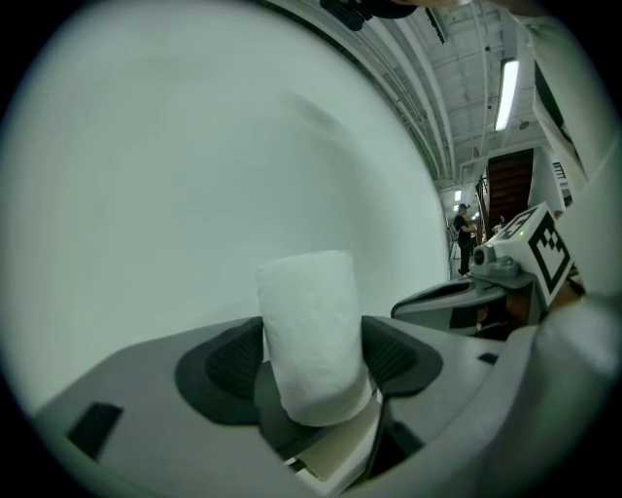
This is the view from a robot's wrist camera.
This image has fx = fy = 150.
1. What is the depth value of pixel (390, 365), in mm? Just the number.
51
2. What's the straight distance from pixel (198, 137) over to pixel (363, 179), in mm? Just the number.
302
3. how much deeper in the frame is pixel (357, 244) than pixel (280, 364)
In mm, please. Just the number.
171
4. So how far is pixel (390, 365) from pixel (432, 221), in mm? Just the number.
1414
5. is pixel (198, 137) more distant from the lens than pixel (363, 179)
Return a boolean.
False
